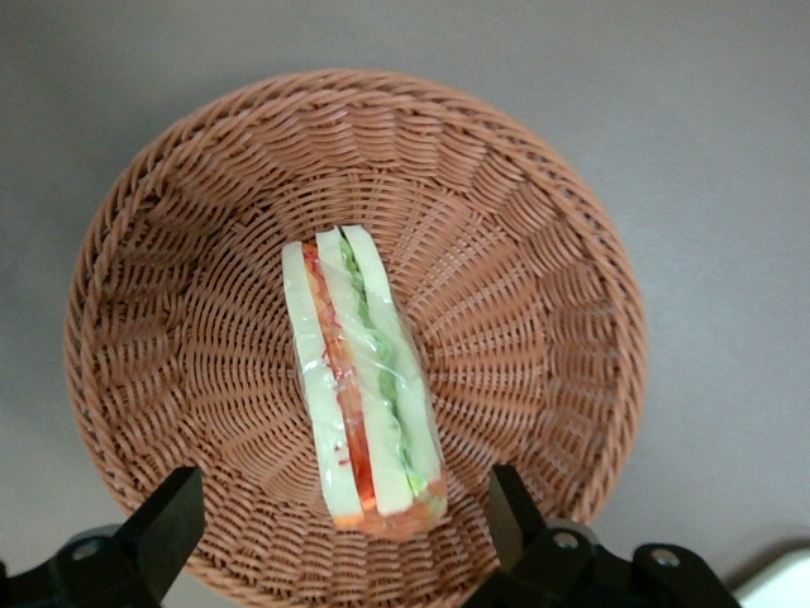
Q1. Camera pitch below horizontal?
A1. 78 deg

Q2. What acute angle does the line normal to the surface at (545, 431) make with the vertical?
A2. 60 deg

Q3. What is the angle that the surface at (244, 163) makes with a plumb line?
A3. 27 deg

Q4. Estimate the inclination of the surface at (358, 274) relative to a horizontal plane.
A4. 53 deg

